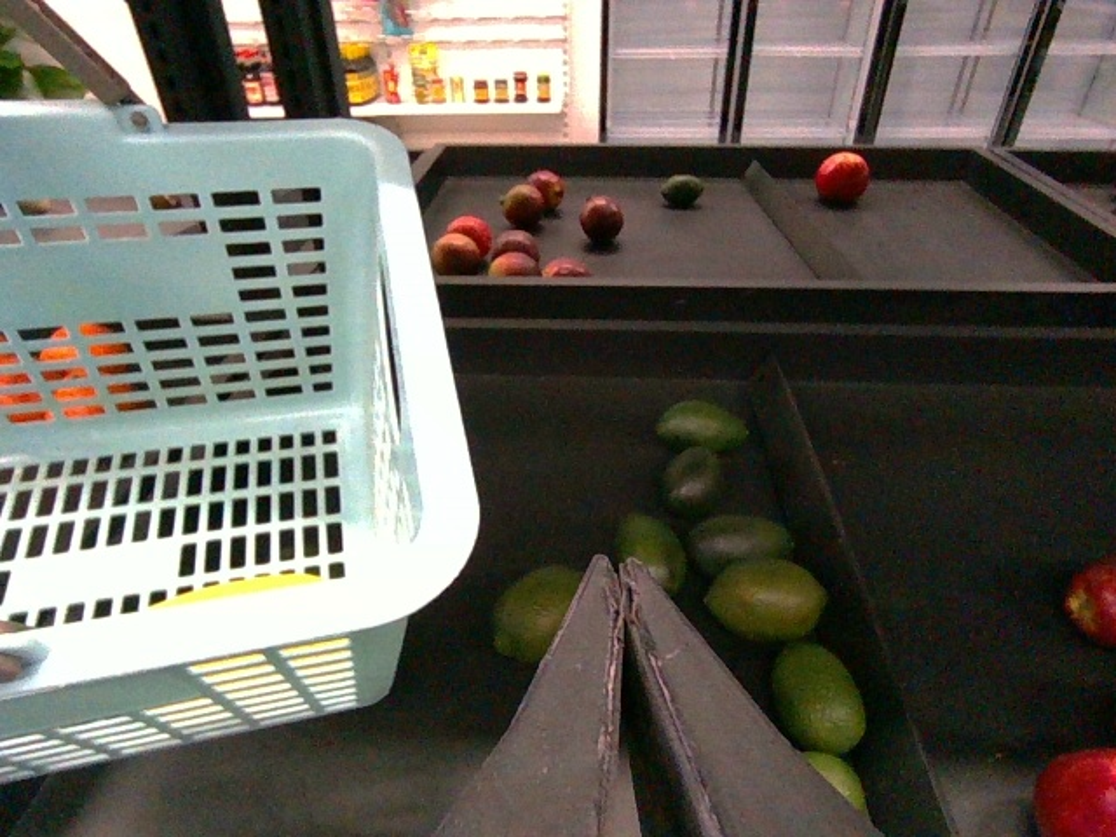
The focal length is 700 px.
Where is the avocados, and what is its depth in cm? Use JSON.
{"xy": [762, 598], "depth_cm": 53.0}
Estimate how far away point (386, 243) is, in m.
0.301
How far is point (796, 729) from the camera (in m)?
0.476
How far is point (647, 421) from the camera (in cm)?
79.8
